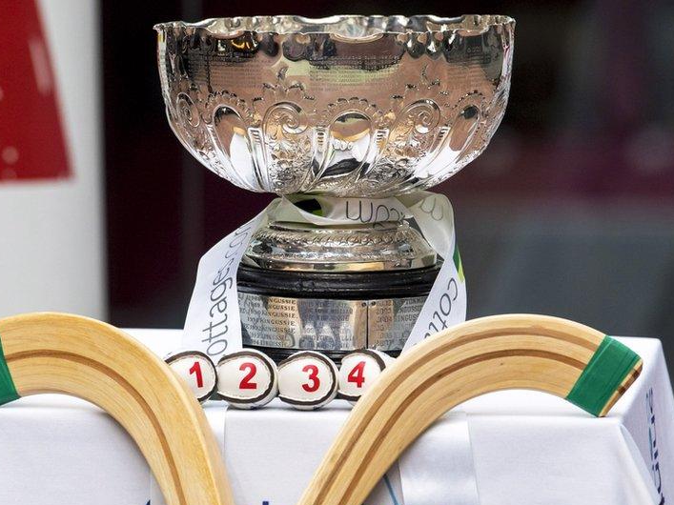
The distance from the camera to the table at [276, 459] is 1.81 meters.
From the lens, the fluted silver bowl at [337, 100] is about 1.87 meters away.
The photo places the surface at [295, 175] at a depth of 1.95 meters.
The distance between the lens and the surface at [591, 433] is 1.76 meters.
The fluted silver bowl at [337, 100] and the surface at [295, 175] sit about 0.11 meters from each other.
